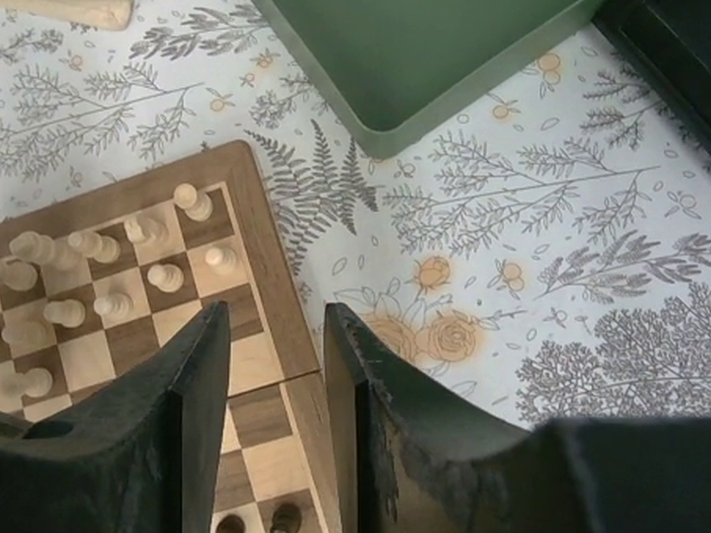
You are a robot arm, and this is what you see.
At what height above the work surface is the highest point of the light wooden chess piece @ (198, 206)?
5.6 cm
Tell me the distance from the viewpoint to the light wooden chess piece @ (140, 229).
33.3 cm
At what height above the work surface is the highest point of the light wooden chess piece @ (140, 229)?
6.2 cm
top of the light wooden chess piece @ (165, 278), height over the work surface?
5.3 cm
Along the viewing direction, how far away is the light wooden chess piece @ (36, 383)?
36.1 cm
